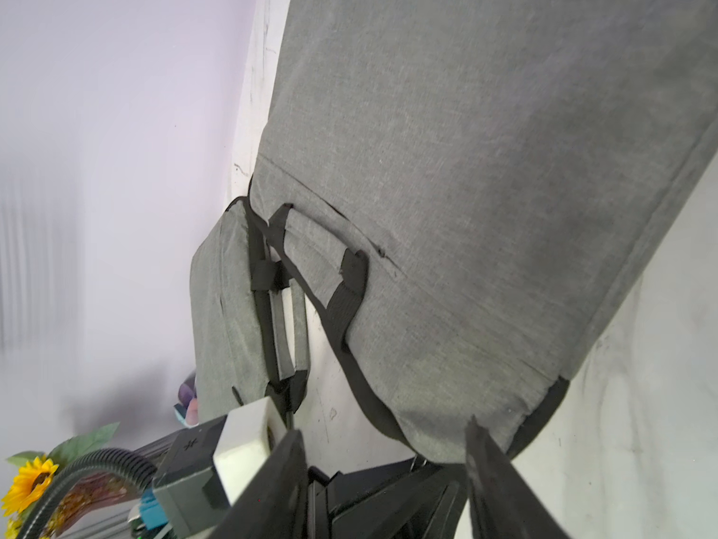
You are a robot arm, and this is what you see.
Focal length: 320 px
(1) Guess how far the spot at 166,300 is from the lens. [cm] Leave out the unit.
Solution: 67.7
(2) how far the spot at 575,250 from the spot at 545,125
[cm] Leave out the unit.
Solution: 5.4
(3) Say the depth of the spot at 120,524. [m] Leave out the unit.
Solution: 0.794
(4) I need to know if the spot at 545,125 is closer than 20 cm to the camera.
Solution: Yes.
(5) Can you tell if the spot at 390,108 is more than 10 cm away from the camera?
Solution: Yes.
